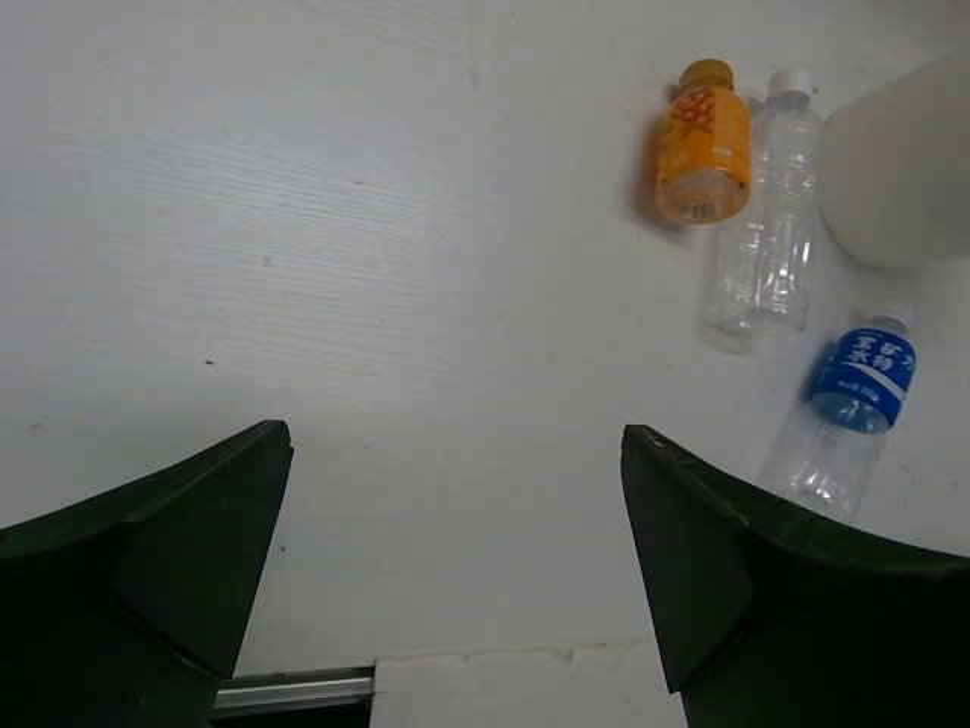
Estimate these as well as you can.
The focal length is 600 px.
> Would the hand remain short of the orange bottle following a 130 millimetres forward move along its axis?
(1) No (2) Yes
(2) Yes
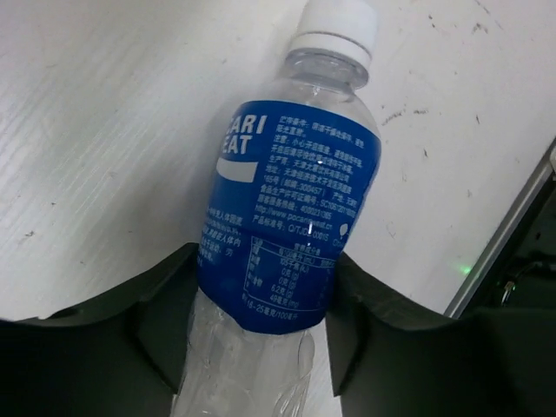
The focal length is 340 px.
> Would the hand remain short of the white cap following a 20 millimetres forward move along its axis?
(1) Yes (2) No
(1) Yes
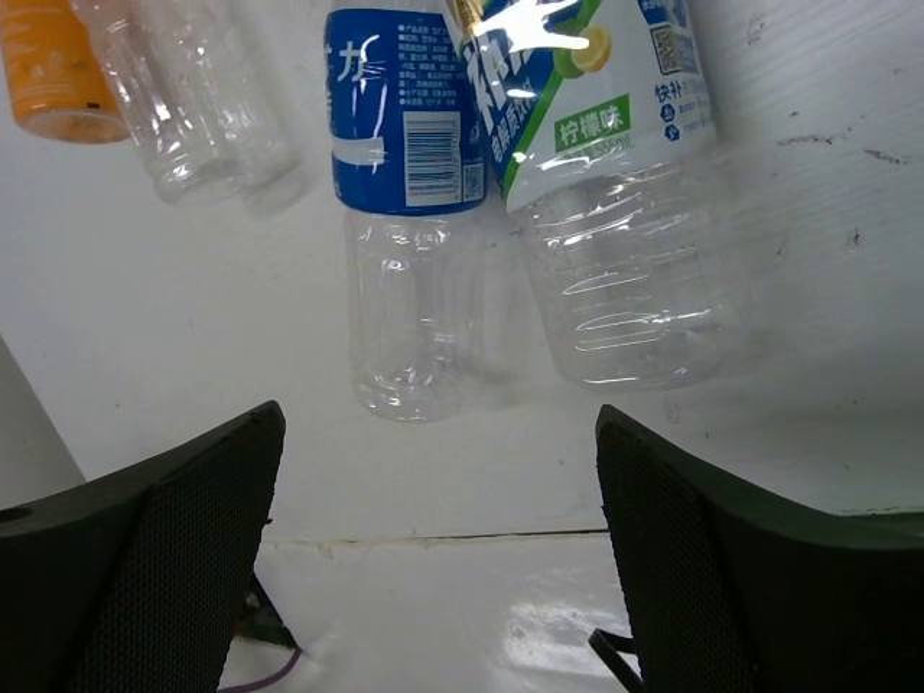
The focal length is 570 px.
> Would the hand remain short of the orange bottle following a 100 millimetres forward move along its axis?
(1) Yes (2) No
(1) Yes
